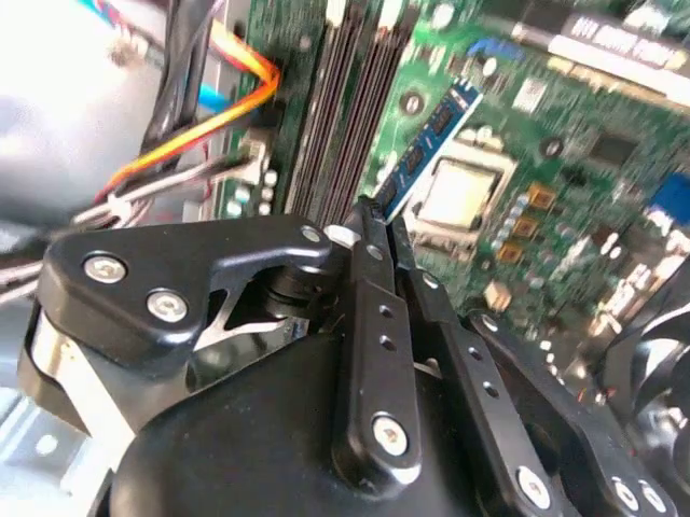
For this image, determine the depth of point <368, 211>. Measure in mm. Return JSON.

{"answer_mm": 157}

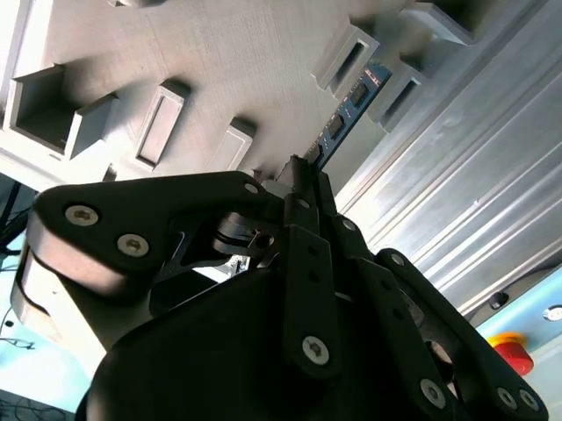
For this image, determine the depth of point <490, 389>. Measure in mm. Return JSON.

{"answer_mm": 83}

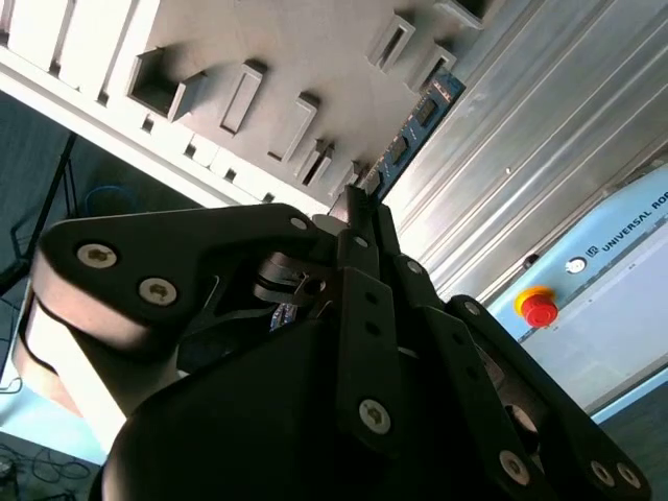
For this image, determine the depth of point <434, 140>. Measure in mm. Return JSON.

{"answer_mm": 343}

